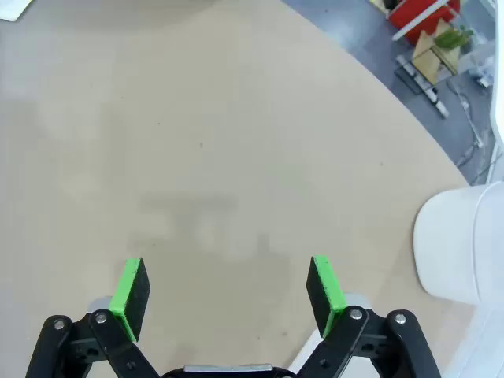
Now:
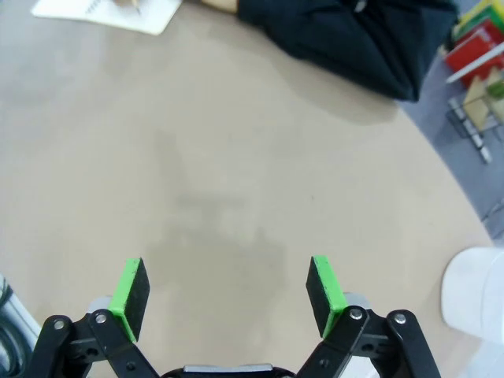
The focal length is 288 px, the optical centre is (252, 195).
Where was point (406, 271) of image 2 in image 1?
[358, 231]
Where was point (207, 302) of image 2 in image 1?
[84, 304]
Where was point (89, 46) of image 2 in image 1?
out of view
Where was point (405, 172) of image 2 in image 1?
[334, 100]
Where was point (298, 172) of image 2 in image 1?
[177, 114]
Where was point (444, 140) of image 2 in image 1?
hidden
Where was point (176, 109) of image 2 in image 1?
[34, 70]
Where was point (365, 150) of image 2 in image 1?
[272, 77]
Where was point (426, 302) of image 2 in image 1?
[394, 271]
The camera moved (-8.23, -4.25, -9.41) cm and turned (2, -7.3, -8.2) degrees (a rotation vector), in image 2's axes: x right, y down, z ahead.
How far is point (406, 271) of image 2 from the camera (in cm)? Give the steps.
In image 1: (358, 231)
Lens distortion: too large to triangulate
Depth ~ 36.0 cm
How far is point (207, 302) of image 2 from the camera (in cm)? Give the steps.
In image 1: (84, 304)
Lens distortion: too large to triangulate
Depth ~ 32.3 cm
